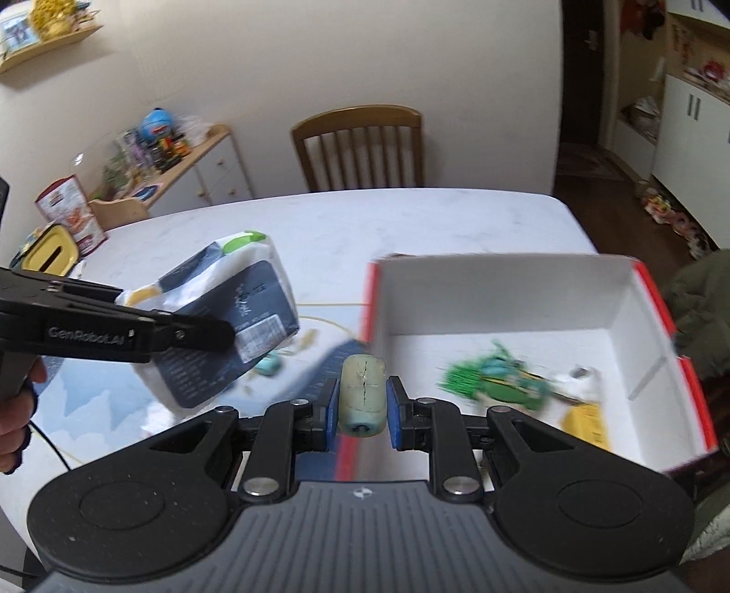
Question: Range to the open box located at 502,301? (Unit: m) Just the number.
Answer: 0.332

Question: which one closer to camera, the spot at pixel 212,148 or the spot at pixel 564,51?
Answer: spot at pixel 212,148

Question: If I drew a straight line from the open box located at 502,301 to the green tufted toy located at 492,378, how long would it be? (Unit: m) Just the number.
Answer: 0.101

